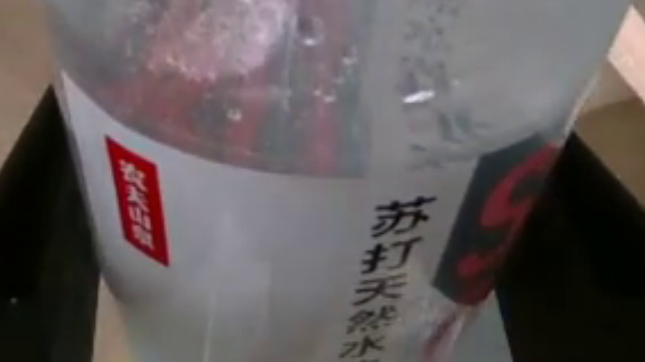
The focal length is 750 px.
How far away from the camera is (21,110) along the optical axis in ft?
1.394

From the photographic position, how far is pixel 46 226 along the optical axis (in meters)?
0.084

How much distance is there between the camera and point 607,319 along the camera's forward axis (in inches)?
3.28

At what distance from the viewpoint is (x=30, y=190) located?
88 mm
